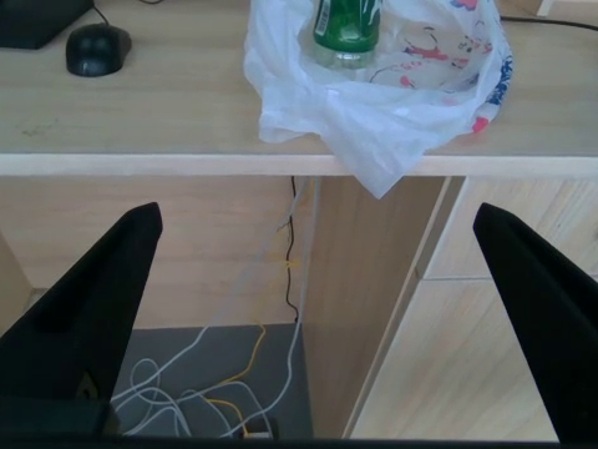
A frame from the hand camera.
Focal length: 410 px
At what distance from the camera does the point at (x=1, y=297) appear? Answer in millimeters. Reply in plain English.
942 mm.
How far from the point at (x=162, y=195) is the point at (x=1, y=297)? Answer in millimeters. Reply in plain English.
Close to 458 mm.
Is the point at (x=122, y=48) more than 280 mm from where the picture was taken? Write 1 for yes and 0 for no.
1
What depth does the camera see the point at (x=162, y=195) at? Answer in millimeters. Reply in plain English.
It's about 908 mm away.
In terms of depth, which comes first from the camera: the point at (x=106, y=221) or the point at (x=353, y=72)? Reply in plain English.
The point at (x=353, y=72), it seems.
